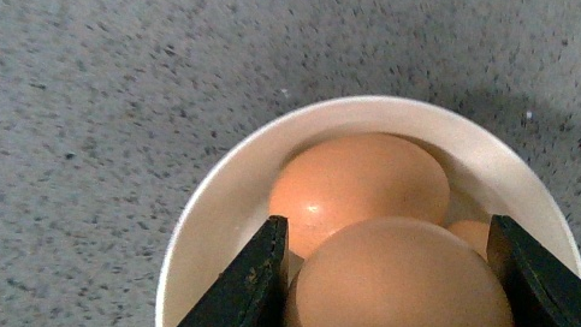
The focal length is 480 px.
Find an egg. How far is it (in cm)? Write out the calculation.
Position in the image: (353, 179)
Edges: (270, 210), (440, 167)
Size in pixels = √((440 − 270)² + (210 − 167)²) = 175 px
Real size ≈ 5.4 cm
Distance from the camera = focal length × real size ÷ size in pixels = 480 × 5.4 ÷ 175 = 14.8 cm
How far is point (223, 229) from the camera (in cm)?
15.0
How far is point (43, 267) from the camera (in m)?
0.17
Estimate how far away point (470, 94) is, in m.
0.19
